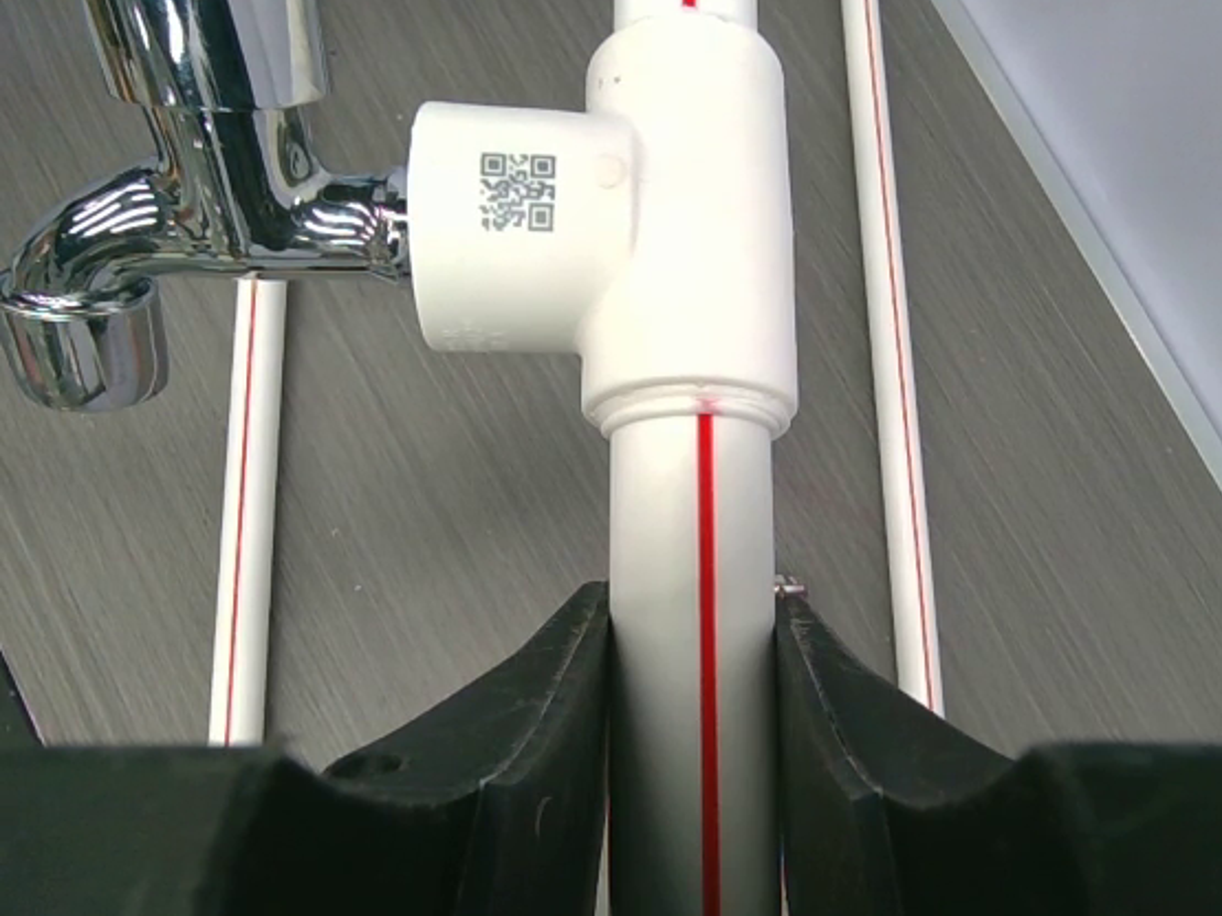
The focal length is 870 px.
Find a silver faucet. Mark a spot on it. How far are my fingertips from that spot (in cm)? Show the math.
Where the fingertips would meet: pixel (691, 612), depth ≈ 14.9 cm
Silver faucet: pixel (216, 58), depth ≈ 11.0 cm
Forward = object depth − fingertip depth = 11.0 − 14.9 = -3.9 cm
Right of the fingertips ≈ -6.1 cm
Down from the fingertips ≈ -7.6 cm
Distance = √(forward² + right² + down²) = √((-3.9)² + (-6.1)² + (-7.6)²) = 10.5 cm
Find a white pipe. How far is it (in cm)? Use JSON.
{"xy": [892, 366], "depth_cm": 53.7}
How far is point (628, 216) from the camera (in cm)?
12.4
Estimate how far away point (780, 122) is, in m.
0.142
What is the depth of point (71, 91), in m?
0.507
